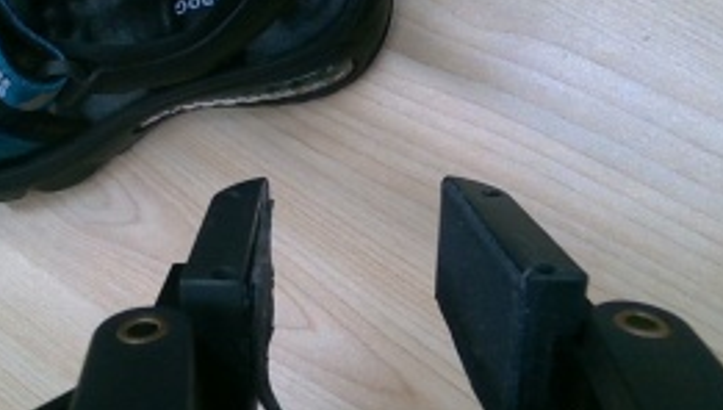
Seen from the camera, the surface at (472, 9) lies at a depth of 0.216 m.
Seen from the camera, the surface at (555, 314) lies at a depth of 0.075 m.
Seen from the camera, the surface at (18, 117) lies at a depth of 0.177 m.
